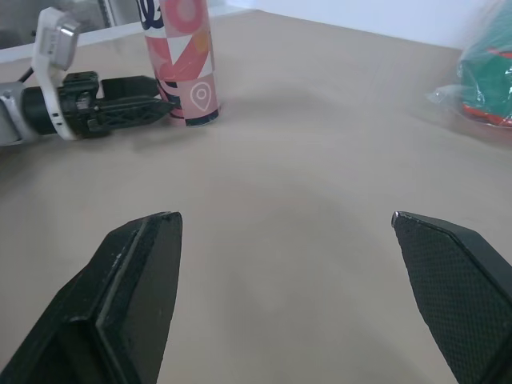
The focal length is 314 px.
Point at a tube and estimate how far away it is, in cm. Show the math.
Position in the image: (182, 59)
Opposite edges: (152, 65), (213, 56)
Apparent size = √((213 - 152)² + (65 - 56)²) = 62 px
Actual size ≈ 6.1 cm
Distance = focal length · actual size / apparent size = 314 · 6.1 / 62 = 30.9 cm
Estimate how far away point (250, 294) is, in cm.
17.4
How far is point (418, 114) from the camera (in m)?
0.340
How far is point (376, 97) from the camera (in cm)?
37.5
